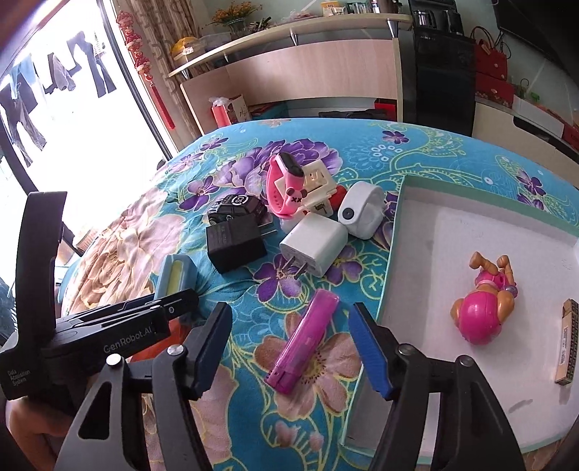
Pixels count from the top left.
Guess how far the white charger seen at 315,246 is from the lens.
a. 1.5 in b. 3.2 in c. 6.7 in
c
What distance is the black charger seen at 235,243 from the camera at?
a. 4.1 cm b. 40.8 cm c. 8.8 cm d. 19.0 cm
d
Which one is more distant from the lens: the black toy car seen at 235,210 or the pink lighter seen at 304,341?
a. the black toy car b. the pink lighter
a
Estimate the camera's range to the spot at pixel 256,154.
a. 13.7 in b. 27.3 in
a
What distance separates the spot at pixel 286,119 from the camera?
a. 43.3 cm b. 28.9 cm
a
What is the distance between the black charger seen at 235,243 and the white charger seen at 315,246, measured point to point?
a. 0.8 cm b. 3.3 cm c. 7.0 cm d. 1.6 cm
c
